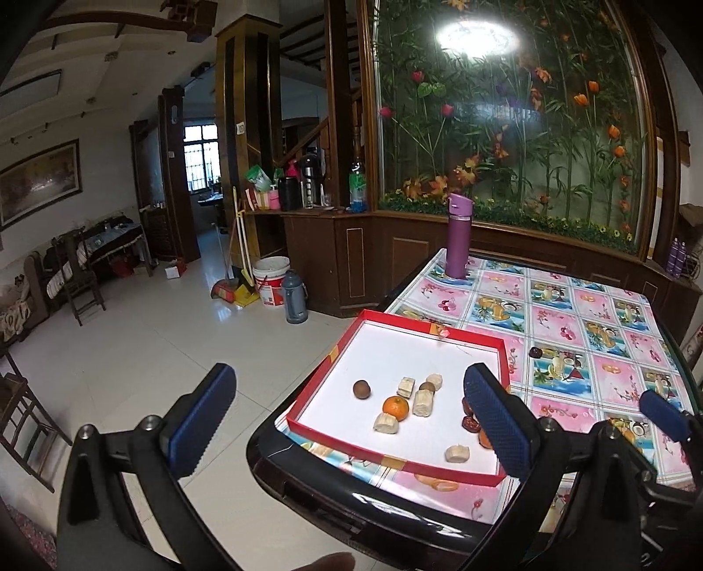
Distance of the box at pixel (395, 457) from the lens, in m? -> 0.24
Could you estimate how far the spot at pixel (193, 151) is from the camera, in m? -> 4.35
From the camera's point of view, which is nearer: the spot at pixel (407, 62) or the spot at pixel (123, 355)? -> spot at pixel (407, 62)
Which is the far one, the spot at pixel (426, 176) or the spot at pixel (274, 337)? -> spot at pixel (274, 337)
Along the viewing direction, how far away is the spot at pixel (463, 108), in m? -> 1.14
how far away is the spot at pixel (426, 450) from the camera in this shot
[m] -> 0.26
